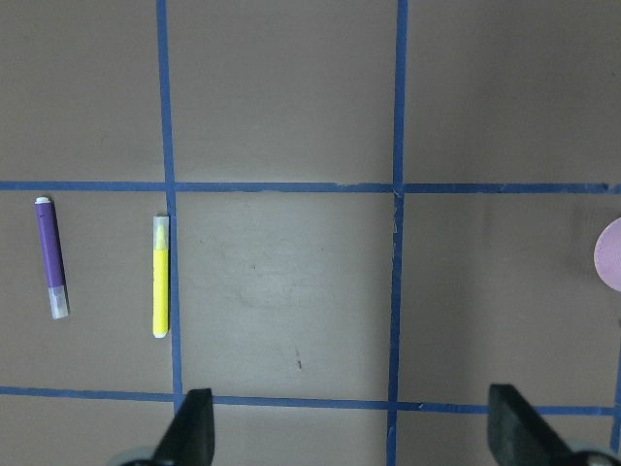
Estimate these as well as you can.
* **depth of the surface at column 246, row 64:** 458 millimetres
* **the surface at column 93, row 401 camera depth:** 522 millimetres
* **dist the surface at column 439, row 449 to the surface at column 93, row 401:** 399 millimetres
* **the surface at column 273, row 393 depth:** 506 millimetres
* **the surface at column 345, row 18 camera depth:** 446 millimetres
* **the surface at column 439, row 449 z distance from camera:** 502 millimetres
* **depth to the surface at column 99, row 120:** 476 millimetres
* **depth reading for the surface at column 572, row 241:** 462 millimetres
